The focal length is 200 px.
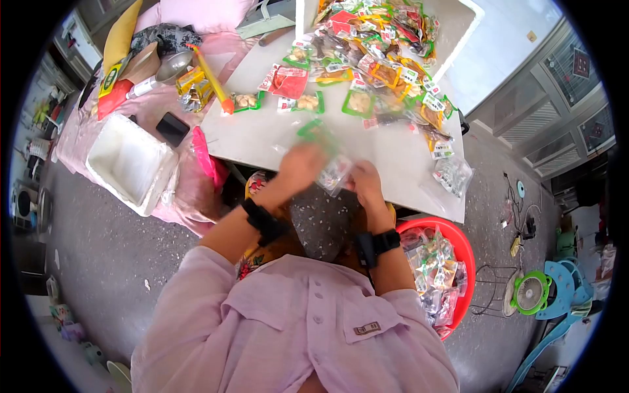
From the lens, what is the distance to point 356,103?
512 millimetres

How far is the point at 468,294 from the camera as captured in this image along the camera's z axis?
691 millimetres

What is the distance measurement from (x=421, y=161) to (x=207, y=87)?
69.5cm

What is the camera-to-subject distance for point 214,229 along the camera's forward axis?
0.297m

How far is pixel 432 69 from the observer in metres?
0.527

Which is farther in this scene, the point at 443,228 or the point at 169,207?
the point at 443,228

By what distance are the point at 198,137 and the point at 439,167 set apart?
672mm

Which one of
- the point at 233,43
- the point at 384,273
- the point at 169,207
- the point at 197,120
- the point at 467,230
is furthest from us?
the point at 467,230

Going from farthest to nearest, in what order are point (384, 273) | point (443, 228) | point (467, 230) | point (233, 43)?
point (467, 230) → point (443, 228) → point (233, 43) → point (384, 273)

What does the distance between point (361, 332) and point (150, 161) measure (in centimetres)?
64.9

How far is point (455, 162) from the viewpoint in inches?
18.96

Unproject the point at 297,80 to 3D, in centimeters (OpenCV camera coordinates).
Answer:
(-5.2, -33.5, 50.3)

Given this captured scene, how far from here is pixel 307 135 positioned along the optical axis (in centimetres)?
46.0

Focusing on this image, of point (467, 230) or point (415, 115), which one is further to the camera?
point (467, 230)

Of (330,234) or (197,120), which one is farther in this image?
(330,234)

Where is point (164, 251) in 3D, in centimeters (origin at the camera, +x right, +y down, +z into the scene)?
(-79.5, 28.9, 80.5)

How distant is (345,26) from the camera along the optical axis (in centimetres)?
52.4

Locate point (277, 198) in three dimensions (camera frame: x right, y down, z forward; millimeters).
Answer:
(-67, 2, 356)

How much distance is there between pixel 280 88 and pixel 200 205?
40.0 cm

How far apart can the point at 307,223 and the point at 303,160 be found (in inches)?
22.67

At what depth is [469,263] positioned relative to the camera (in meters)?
0.731

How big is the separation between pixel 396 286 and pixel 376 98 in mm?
492

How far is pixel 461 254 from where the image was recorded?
2.489 feet
